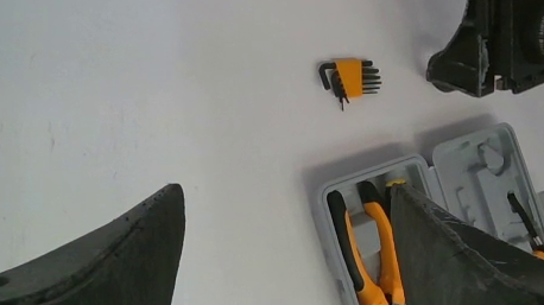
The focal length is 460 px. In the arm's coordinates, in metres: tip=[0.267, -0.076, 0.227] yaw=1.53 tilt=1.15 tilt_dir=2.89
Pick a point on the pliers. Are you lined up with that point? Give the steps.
Pliers: pixel (383, 302)
Where the gripper would land if lowered vertically: (168, 223)
Gap right in the picture ~ 0.172 m
Gap up in the picture ~ -0.063 m
Picture right, in the arm's axes = (cos(yaw), sin(yaw)) = (cos(1.53), sin(1.53)) = (0.041, 0.999)
Picture up, in the arm's axes = (-sin(yaw), cos(yaw)) = (-0.999, 0.041)
Move = gap right * picture right + gap up * picture up = 0.172 * (0.041, 0.999) + (-0.063) * (-0.999, 0.041) = (0.070, 0.169) m
Goal = tip + move = (0.267, -0.076) + (0.070, 0.169) = (0.337, 0.093) m
Distance to move = sqrt(0.070**2 + 0.169**2) = 0.183 m
Lined up (within 0.02 m)? 0.183 >= 0.02, so no
